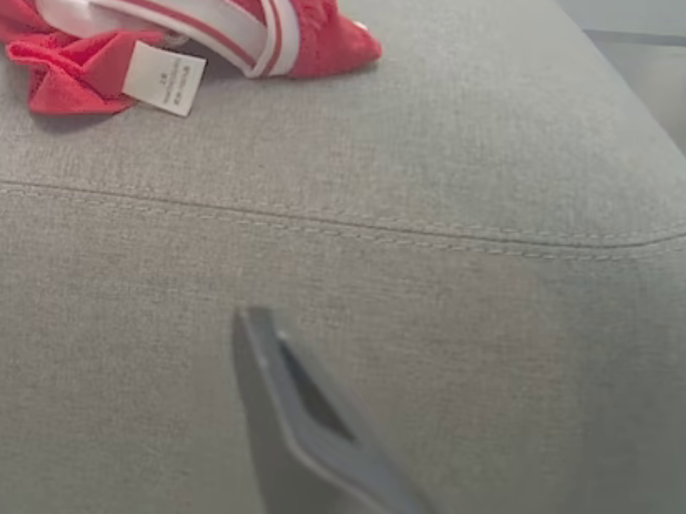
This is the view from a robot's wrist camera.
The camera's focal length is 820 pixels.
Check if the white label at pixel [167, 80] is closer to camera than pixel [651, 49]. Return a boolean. True
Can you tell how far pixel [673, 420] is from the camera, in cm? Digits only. 37.0
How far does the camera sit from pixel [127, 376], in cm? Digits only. 33.8
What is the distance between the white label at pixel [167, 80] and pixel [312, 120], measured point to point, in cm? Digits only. 6.5
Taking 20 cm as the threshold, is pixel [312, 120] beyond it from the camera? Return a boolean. True
